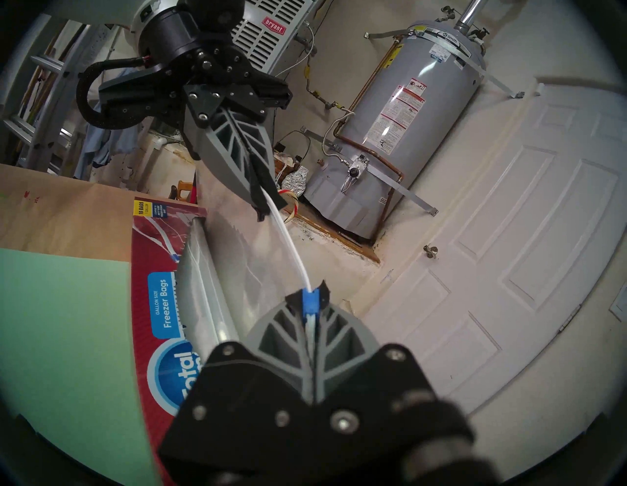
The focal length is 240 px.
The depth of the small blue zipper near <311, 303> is 0.11 meters.
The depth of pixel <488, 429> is 0.60 meters.
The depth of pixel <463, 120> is 1.46 meters.
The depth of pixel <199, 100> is 0.14 meters.
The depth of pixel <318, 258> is 1.48 meters.
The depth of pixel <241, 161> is 0.15 meters.
